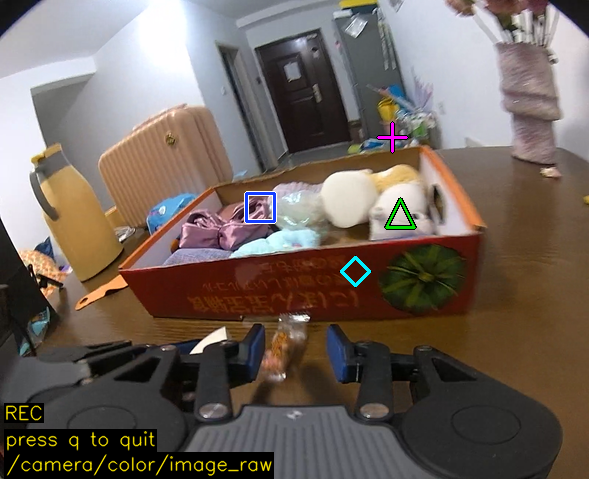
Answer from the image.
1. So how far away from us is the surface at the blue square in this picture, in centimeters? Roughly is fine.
about 32 cm
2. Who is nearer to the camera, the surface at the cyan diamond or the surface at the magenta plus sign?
the surface at the cyan diamond
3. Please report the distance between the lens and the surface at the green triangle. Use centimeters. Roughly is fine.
about 23 cm
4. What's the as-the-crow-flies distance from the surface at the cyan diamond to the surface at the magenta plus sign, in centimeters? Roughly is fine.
about 260 cm
